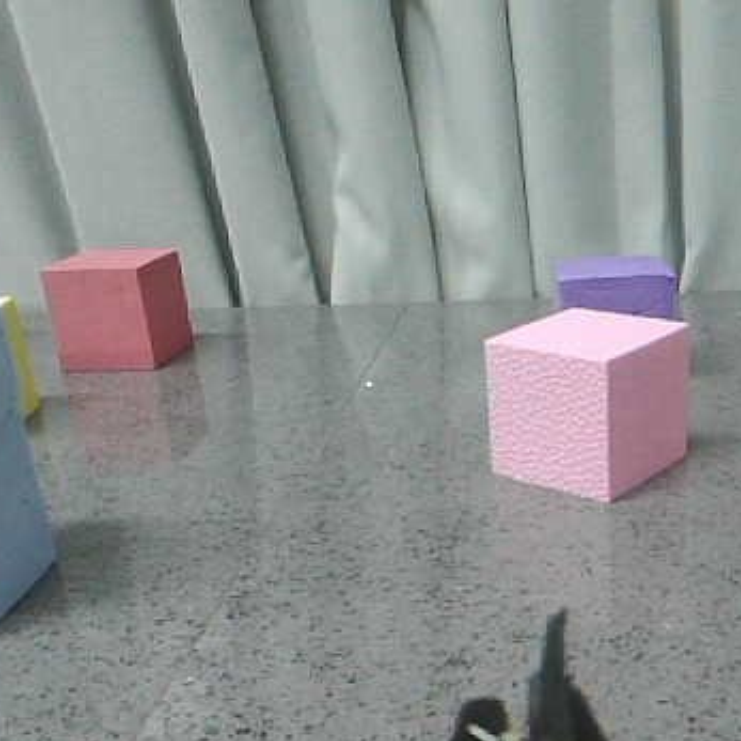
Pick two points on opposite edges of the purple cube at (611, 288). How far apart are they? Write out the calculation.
Real size ≈ 5.9 cm
Endpoints: (558, 288), (675, 288)
Apparent size = 675 - 558 = 117 px
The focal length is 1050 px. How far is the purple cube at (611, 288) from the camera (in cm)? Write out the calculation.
Distance from the camera = focal length · real size / apparent size = 1050 · 5.9 / 117 = 52.9 cm
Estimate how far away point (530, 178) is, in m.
0.729
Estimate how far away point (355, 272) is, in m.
0.762
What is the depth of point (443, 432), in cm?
50.1
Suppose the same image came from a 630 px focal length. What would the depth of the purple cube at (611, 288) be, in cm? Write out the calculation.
Distance from the camera = focal length · real size / apparent size = 630 · 5.9 / 117 = 31.8 cm
